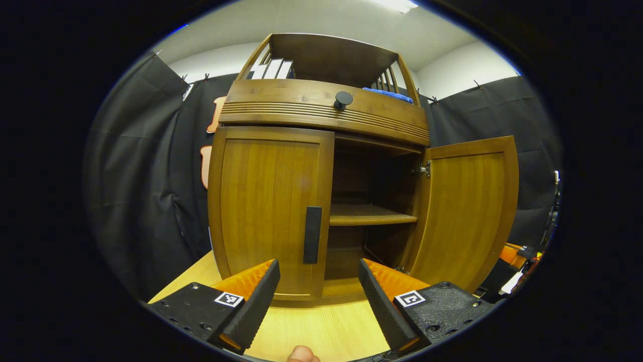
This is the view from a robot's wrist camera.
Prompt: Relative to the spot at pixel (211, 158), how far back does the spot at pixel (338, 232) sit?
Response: About 45.1 cm.

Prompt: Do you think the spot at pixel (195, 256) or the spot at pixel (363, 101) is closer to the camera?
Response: The spot at pixel (363, 101) is closer.

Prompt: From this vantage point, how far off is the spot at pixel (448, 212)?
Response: Depth: 27.7 cm.

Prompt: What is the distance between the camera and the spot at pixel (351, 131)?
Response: Somewhere near 33.8 cm.

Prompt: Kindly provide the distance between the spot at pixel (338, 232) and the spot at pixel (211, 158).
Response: ~63.7 cm

